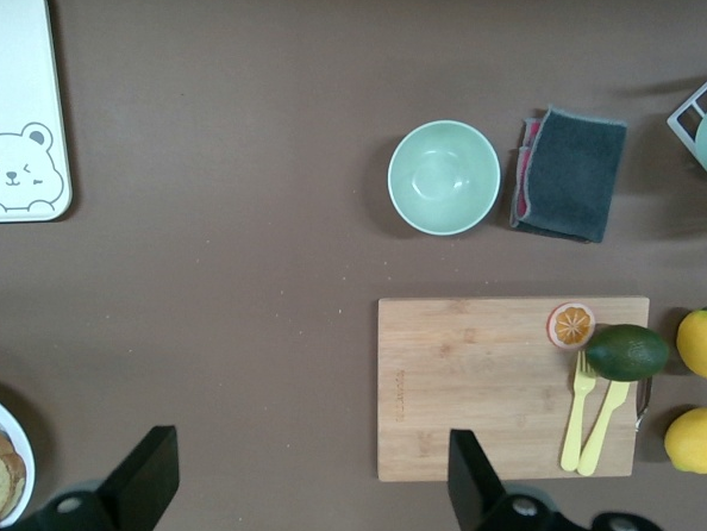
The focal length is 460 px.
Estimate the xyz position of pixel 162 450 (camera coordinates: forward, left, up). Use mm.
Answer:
(135, 57, -55)

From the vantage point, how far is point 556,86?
53.4 cm

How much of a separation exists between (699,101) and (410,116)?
0.335 metres

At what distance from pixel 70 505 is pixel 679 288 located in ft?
2.178

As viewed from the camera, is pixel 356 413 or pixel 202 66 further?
pixel 356 413

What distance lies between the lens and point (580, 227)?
532 mm

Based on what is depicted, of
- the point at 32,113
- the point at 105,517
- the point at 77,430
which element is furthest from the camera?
the point at 77,430

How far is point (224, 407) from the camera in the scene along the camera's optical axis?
22.92 inches

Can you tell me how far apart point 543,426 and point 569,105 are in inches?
15.46

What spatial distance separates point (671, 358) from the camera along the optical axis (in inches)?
22.97

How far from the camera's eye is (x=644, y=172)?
550 mm

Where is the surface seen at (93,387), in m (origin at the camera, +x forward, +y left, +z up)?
(0.575, 0.330, -0.155)

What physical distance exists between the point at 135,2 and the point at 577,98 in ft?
1.689

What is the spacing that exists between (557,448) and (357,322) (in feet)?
0.998

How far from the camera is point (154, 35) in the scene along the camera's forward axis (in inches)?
20.34

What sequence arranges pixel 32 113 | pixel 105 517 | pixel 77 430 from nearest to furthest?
pixel 105 517 → pixel 32 113 → pixel 77 430

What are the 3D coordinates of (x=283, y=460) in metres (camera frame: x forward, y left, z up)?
(0.594, 0.091, -0.254)

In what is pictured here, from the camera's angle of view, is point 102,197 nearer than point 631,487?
Yes

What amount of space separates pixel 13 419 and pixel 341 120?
53.0 centimetres

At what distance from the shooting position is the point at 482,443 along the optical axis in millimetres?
580

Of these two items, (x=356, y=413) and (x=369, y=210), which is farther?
(x=356, y=413)

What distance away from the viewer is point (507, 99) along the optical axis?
535mm

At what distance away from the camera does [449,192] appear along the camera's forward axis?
53.4 cm
